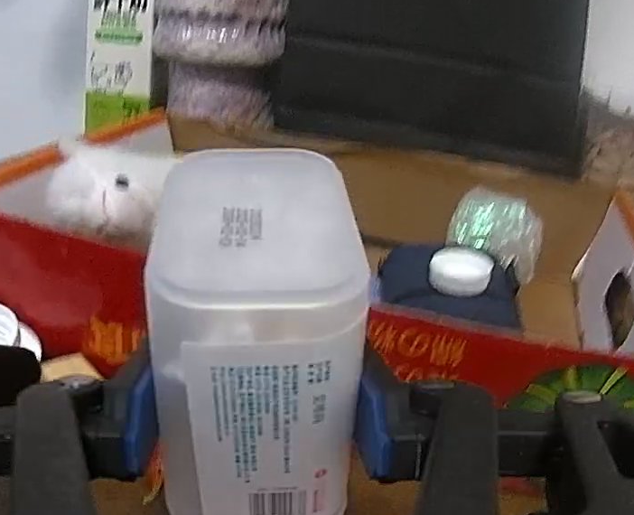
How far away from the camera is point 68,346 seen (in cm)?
28.6

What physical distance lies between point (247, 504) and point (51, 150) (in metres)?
0.29

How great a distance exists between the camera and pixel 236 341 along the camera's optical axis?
0.338 ft

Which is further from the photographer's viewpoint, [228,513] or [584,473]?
[228,513]

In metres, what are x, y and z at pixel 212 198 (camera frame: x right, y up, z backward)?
(-0.019, 0.011, -0.123)

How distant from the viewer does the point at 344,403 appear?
0.11 meters

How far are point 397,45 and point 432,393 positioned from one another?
0.48 meters

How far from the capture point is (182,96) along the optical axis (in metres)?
0.62

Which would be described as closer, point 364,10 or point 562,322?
point 562,322

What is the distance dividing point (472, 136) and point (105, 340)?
36.6 centimetres

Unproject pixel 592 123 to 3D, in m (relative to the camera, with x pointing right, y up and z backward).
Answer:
(0.224, 0.104, -0.505)

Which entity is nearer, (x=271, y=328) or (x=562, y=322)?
(x=271, y=328)

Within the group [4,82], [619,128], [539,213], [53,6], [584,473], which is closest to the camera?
[584,473]

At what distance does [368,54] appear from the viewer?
21.40 inches

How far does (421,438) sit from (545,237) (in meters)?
0.36

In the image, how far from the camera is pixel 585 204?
0.42 metres

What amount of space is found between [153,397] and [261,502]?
0.03 meters

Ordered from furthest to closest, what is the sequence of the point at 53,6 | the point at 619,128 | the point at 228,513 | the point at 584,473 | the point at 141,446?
the point at 53,6 → the point at 619,128 → the point at 228,513 → the point at 141,446 → the point at 584,473

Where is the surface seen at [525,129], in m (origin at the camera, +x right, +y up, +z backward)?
(0.169, 0.100, -0.519)

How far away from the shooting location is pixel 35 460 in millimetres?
73

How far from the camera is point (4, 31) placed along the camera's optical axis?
794mm

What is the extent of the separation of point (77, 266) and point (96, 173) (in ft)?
0.18

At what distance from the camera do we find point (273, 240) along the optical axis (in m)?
0.11
